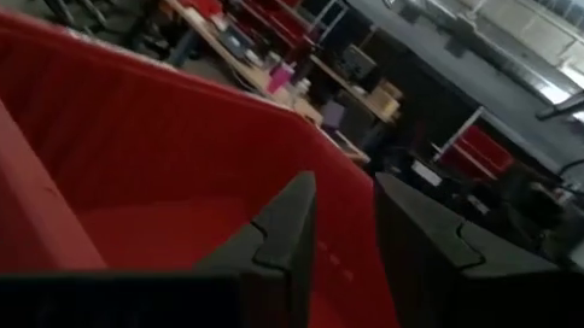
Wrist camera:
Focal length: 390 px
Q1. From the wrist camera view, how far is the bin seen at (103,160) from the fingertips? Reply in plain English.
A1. Measured at the fingertips, my distance to the bin seen at (103,160) is 37.8 centimetres.

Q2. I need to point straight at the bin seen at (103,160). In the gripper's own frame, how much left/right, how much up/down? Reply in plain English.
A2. To center the bin seen at (103,160) on the tool axis, the gripper moves 23.0 centimetres to the left and 11.8 centimetres down.

